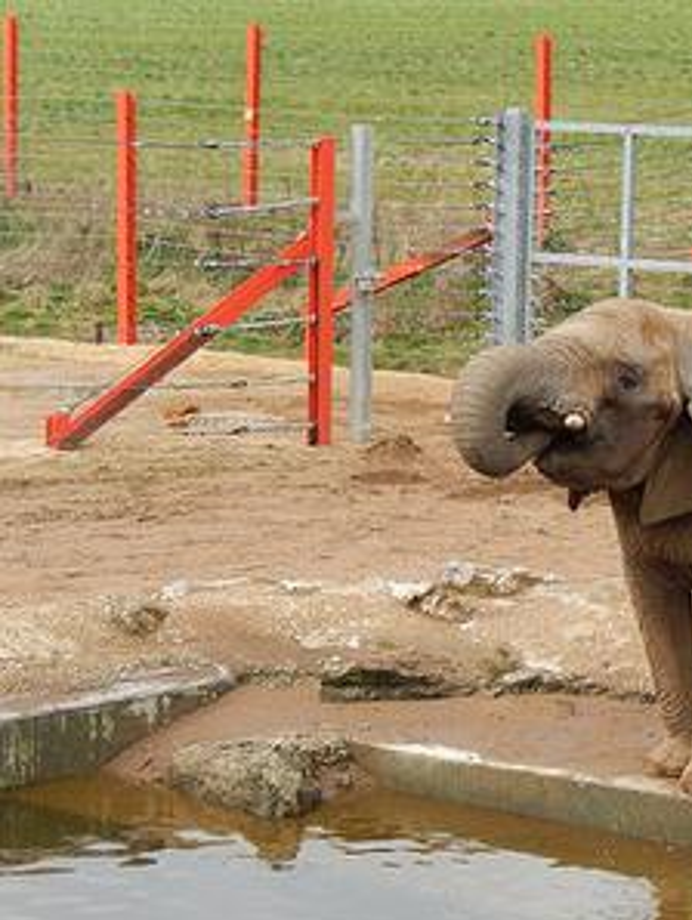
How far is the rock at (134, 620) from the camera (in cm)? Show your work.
Endpoints: (107, 616), (169, 613)
True span ~ 25.5 cm
Span in pixels = sqrt((169 - 107)**2 + (616 - 613)**2) = 62 px
Focal length ~ 3530 px
Distance = focal length * true span / span in pixels = 3530 * 25.5 / 62 = 1451.9 cm
